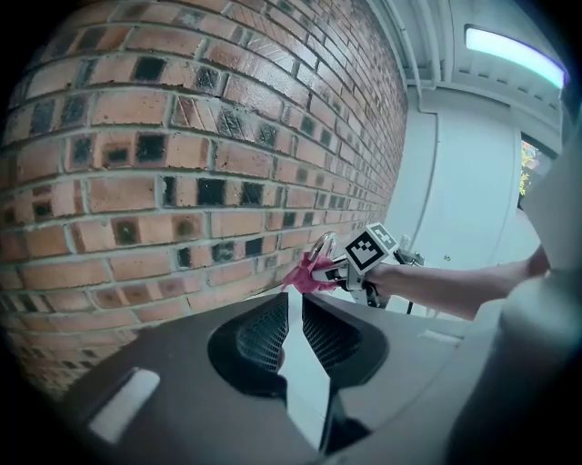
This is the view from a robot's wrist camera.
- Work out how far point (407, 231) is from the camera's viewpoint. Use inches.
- Its depth is about 47.4 in.
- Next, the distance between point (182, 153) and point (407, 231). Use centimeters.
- That's roughly 174.1 cm.
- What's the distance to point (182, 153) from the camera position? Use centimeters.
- Estimated at 15.3 cm.
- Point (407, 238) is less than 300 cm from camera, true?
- yes
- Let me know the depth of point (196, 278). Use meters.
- 0.238 m or so.
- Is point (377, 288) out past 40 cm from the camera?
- no
